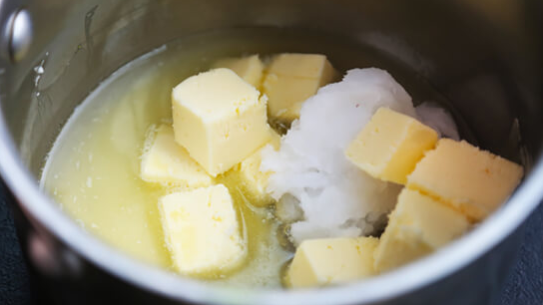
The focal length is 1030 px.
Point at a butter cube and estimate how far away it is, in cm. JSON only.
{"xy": [465, 177], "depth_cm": 30.1}
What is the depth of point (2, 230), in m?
0.34
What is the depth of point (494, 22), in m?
0.33
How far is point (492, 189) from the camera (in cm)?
29.8
